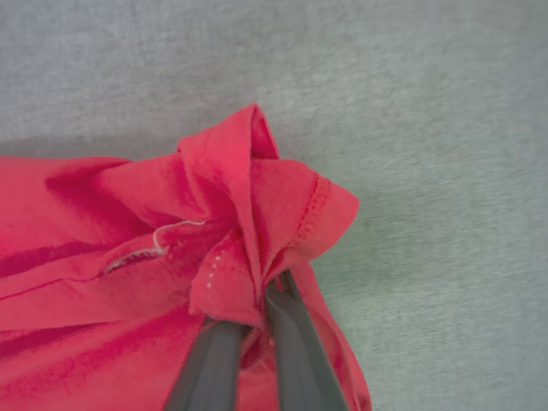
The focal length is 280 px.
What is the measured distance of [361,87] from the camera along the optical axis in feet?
0.428

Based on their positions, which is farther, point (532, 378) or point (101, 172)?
point (532, 378)

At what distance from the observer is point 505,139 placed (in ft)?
0.456

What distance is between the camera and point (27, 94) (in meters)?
0.119

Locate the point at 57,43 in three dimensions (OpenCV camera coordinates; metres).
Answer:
(-0.099, -0.075, 0.119)

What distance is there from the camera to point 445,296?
14.2 cm

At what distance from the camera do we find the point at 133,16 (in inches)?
4.76

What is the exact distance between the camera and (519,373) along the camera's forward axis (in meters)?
0.148

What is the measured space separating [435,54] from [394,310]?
0.403 ft

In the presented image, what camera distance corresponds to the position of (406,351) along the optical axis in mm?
144

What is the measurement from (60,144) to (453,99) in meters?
0.184

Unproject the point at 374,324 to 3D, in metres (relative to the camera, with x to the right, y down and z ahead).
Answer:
(0.049, 0.058, 0.141)

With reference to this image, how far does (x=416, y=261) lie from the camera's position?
0.140 metres

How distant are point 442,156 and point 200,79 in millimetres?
117

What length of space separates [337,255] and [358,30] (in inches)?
4.07

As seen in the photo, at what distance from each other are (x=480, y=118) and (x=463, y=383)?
0.133m

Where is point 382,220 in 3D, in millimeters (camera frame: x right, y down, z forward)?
(50, 7, 136)

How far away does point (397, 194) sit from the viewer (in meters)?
0.135

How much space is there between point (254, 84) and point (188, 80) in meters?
0.030
